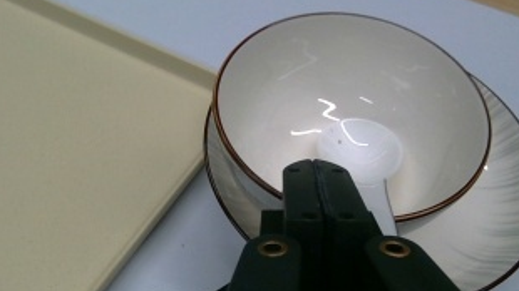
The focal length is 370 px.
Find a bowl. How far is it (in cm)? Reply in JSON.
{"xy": [327, 69], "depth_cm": 18.8}
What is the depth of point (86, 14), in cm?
25.8
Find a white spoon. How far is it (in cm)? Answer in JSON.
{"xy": [359, 144], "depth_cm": 18.8}
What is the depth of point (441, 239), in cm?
18.7
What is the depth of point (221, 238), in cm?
19.0
